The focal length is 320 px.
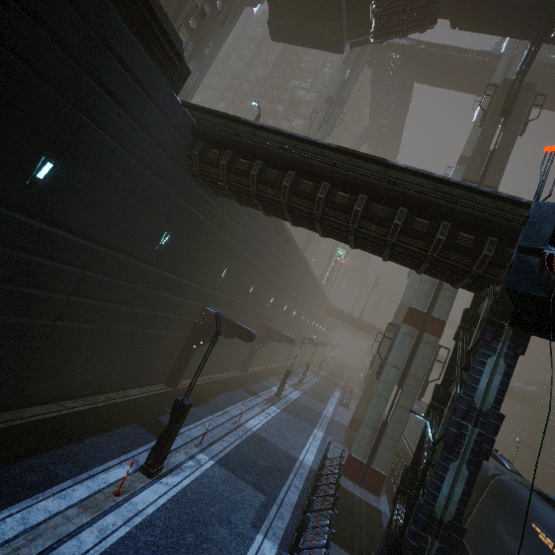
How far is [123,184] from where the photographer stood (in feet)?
36.4

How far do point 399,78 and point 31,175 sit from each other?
4596 centimetres

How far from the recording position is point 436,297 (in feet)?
60.2

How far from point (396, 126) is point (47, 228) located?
52.8 metres

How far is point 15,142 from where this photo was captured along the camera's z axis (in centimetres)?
790

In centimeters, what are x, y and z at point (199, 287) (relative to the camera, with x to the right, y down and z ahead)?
(-431, 54, 1801)

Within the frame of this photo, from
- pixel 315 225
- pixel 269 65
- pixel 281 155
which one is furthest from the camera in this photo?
pixel 269 65

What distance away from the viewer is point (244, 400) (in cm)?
2261

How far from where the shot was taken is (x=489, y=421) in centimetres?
846

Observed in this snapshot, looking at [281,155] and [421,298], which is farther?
[421,298]

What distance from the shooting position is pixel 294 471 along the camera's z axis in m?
15.7

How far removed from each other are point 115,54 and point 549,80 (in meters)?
43.6

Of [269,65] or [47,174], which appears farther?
[269,65]

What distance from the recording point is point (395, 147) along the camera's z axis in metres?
54.7

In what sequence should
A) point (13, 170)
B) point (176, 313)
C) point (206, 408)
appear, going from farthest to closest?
1. point (206, 408)
2. point (176, 313)
3. point (13, 170)

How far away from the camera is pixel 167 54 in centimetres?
1089

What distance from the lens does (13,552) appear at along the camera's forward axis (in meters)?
6.82

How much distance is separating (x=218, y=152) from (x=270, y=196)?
2.68m

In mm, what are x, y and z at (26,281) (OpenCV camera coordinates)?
(-7179, 99, 9394)

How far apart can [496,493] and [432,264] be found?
881 cm

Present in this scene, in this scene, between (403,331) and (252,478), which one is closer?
(252,478)

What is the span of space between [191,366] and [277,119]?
5225 centimetres

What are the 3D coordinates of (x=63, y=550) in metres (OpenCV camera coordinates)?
(-4.60, 5.89, 7.33)
